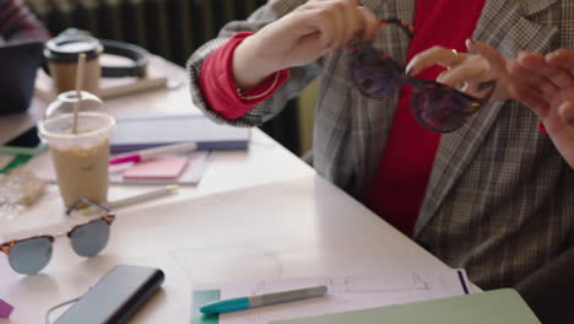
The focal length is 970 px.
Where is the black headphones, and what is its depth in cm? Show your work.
Pixel: (96, 48)
Endpoints: (47, 42), (147, 63)
Span in the image = sqrt((147 - 47)^2 + (63 - 42)^2) = 102 px
Actual span ≈ 16.5 cm
Distance from the camera = focal length * actual span / span in the image = 970 * 16.5 / 102 = 156.9 cm
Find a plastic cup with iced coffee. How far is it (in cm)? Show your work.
Pixel: (79, 145)
Endpoints: (72, 91), (85, 198)
Span in the image = sqrt((85 - 72)^2 + (198 - 91)^2) = 108 px
Actual span ≈ 13.6 cm
Distance from the camera = focal length * actual span / span in the image = 970 * 13.6 / 108 = 122.1 cm
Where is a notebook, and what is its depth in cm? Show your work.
Pixel: (177, 134)
Endpoints: (112, 134), (249, 134)
Span in the image = 249 - 112 = 137 px
Actual span ≈ 20.2 cm
Distance from the camera = focal length * actual span / span in the image = 970 * 20.2 / 137 = 143.0 cm
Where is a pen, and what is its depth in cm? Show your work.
Pixel: (261, 300)
Endpoints: (200, 309), (326, 290)
Span in the image = sqrt((326 - 200)^2 + (309 - 290)^2) = 127 px
Actual span ≈ 13.8 cm
Distance from the camera = focal length * actual span / span in the image = 970 * 13.8 / 127 = 105.4 cm
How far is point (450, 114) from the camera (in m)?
1.149
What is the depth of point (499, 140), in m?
1.259
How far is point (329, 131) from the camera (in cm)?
139.6
